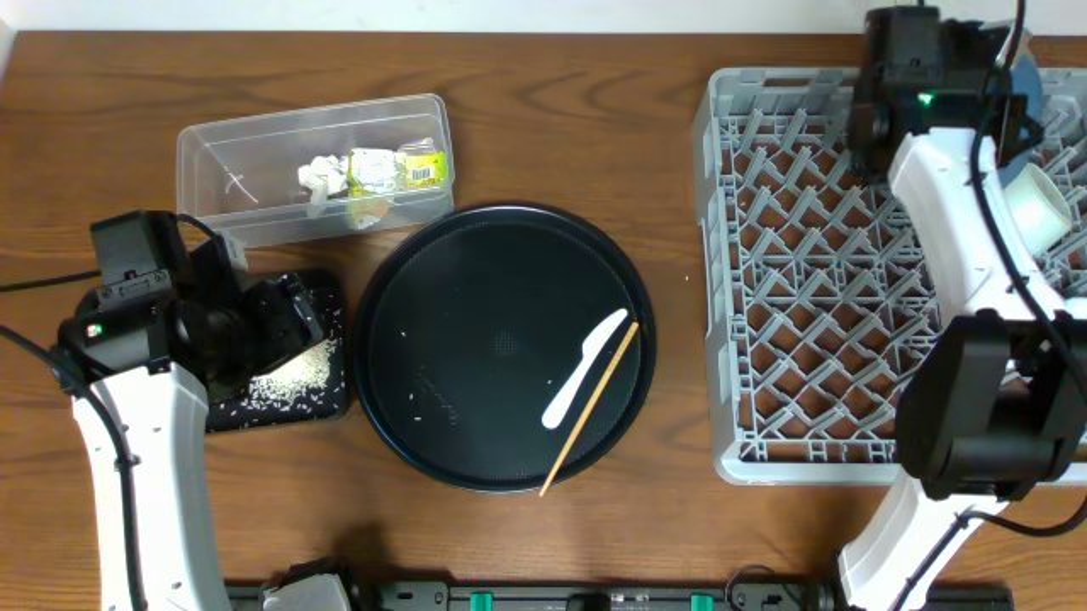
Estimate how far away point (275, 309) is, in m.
0.65
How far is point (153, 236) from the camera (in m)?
0.56
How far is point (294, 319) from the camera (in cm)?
65.1
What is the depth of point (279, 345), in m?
0.65
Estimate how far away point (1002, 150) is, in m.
0.68
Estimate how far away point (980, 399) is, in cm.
47.7
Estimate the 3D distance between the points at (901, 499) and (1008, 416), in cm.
11.9
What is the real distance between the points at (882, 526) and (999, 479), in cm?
13.2
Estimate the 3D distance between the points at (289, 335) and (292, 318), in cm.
1.5
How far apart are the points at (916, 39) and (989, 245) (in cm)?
22.4
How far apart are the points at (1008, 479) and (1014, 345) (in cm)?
9.0
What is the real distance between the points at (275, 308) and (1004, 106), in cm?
65.3
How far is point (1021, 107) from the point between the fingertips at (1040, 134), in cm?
9.7
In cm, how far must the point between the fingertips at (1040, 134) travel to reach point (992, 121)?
10.6
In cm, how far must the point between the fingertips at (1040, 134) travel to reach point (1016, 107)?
10.7
